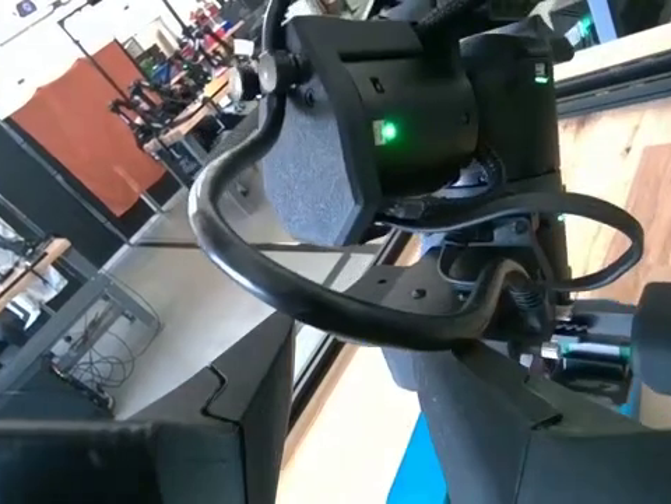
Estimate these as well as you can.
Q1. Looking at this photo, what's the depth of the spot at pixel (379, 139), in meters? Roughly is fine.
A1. 0.14 m

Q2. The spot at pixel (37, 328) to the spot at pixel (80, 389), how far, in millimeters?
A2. 509 mm

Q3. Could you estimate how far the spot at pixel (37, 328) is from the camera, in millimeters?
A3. 2736 mm

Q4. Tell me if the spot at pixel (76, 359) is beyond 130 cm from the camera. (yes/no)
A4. yes

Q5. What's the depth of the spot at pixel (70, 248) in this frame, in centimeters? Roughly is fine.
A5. 278 cm

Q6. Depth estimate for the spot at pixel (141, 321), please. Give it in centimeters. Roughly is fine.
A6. 313 cm

